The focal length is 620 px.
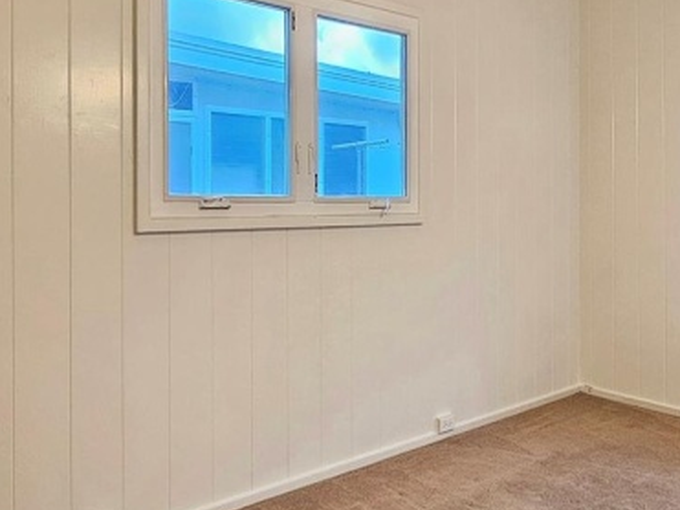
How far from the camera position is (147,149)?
2322 mm

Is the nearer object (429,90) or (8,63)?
(8,63)

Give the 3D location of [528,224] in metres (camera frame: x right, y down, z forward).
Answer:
(1.16, -0.19, 3.59)

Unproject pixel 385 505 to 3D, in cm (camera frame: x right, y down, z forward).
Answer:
(21, 100, 255)

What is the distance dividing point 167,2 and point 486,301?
7.03 ft

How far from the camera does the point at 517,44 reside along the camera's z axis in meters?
3.47

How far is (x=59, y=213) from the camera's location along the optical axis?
2215mm

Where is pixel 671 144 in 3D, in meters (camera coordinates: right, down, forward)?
(1.93, -0.64, 3.31)

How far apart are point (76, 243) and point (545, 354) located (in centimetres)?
270

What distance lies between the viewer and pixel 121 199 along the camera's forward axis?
7.60ft

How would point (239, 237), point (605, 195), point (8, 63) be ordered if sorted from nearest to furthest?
point (8, 63)
point (239, 237)
point (605, 195)

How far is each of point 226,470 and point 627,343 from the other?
97.6 inches

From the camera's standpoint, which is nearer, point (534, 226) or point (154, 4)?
point (154, 4)

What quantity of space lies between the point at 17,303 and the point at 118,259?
325 mm

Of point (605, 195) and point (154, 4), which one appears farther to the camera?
point (605, 195)

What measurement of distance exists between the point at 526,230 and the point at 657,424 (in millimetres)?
1308

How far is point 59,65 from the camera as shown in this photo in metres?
2.20

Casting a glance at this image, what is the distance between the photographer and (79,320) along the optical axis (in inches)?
89.4

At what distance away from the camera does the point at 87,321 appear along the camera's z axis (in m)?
2.28

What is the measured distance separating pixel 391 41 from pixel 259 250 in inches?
48.0

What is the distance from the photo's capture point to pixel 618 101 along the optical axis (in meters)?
3.59

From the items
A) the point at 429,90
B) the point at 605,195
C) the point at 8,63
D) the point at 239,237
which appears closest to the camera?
the point at 8,63

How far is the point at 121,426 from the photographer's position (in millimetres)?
2360
